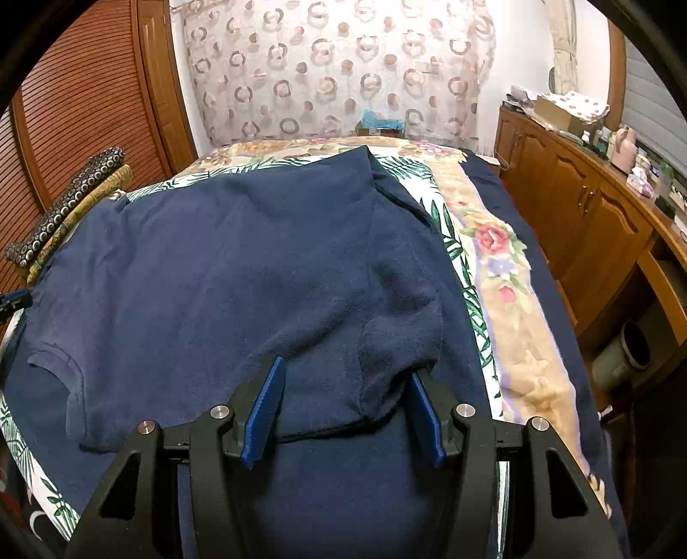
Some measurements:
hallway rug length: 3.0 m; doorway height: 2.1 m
Query: What depth does the camera see the spot at pixel column 404, row 194 at?
Result: About 20 cm
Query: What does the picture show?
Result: A black two-fingered gripper is held over a bed with a dark blue cloth spread on top of patterned bedding.
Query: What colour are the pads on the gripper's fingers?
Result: Blue
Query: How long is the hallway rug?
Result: 3.0 m
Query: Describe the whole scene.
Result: A bedroom is seen from behind a black gripper with blue pads on its fingers, which reaches over a bed covered in dark blue fabric and floral and leaf-patterned layers. A pale curtain with ring and dot shapes hangs at the far end. Wooden cabinets with assorted items on top stand on the right, and brown wooden panelling is on the left.
